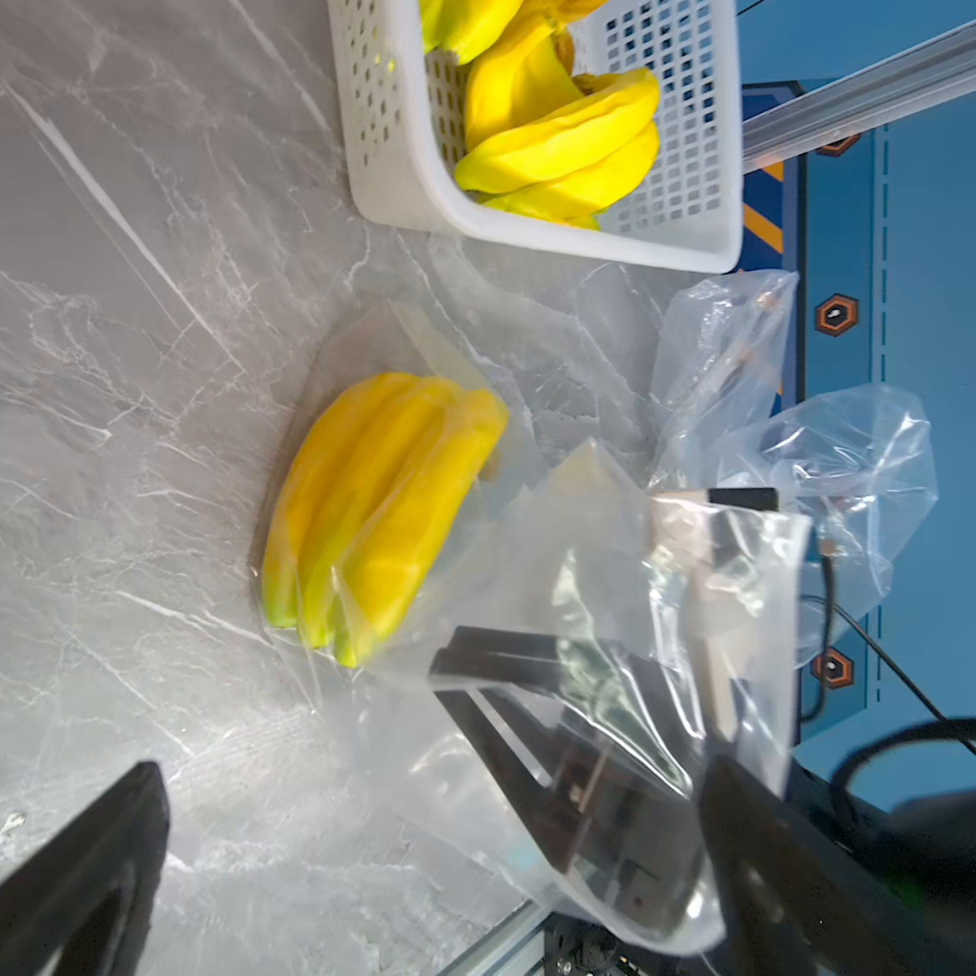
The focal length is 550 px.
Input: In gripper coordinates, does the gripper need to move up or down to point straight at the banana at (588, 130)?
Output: up
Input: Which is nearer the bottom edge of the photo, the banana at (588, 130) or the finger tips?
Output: the finger tips
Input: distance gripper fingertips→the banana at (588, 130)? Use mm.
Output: 354
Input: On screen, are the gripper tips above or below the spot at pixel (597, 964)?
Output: above
